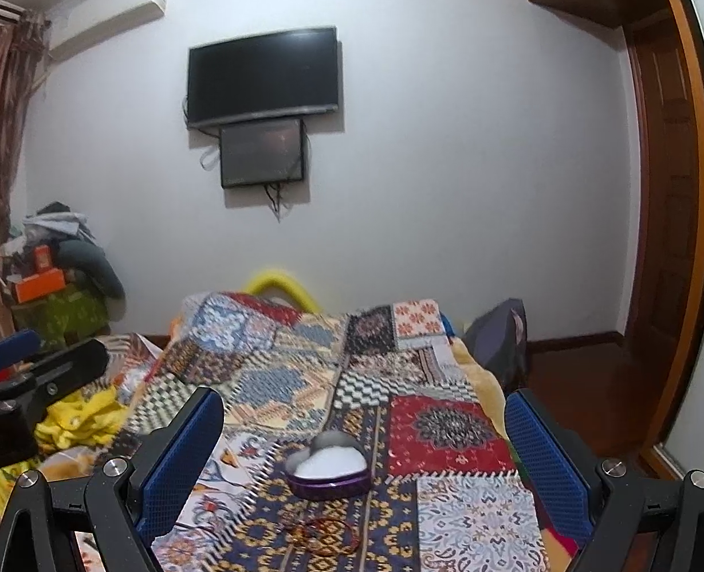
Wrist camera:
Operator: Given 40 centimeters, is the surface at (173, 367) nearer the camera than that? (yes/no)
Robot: no
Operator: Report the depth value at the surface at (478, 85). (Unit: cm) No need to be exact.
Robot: The camera is 145 centimeters from the surface at (478, 85).
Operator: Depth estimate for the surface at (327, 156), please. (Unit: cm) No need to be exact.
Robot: Its depth is about 155 centimeters.
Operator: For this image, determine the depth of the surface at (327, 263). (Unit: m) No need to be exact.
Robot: About 1.68 meters.
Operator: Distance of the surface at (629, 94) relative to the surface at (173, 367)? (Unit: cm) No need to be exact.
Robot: Estimated: 255 centimeters.
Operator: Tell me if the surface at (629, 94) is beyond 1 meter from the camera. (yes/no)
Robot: yes
